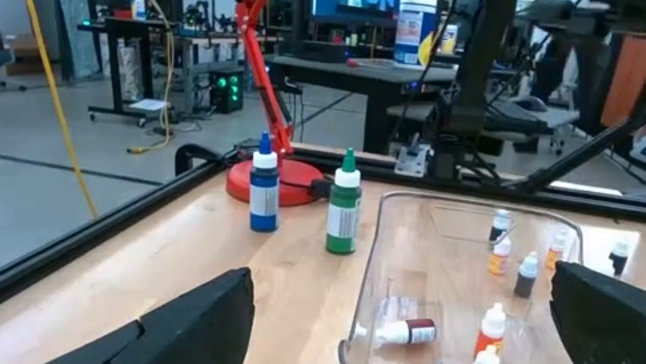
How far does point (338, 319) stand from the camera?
37.3cm

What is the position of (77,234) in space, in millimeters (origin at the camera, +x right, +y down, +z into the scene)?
(-251, 54, 461)

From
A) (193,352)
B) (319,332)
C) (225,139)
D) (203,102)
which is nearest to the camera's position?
(193,352)

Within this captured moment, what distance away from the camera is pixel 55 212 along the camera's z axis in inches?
84.94

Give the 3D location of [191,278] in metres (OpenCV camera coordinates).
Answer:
(-0.125, 0.092, 0.419)

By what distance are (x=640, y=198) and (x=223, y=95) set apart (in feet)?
12.132

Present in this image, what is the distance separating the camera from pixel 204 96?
157.76 inches

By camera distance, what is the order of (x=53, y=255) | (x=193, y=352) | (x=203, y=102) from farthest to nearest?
(x=203, y=102) > (x=53, y=255) > (x=193, y=352)

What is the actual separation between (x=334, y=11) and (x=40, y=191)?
194.1 cm

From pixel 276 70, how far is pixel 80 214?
1.445m

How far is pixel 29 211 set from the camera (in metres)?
2.142

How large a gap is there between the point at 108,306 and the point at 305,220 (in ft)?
0.804

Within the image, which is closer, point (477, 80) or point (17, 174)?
point (477, 80)

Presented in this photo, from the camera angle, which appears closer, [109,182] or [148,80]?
[109,182]

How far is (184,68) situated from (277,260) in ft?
11.090

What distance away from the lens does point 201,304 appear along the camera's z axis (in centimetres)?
8.3

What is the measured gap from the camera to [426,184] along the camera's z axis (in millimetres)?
694

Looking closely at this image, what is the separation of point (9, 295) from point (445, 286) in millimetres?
385

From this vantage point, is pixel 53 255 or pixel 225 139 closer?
pixel 53 255

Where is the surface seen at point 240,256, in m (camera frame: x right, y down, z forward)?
(-0.086, 0.079, 0.462)

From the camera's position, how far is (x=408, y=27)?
1.252 meters

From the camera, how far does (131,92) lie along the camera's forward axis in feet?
12.043

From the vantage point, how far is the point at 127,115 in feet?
12.204
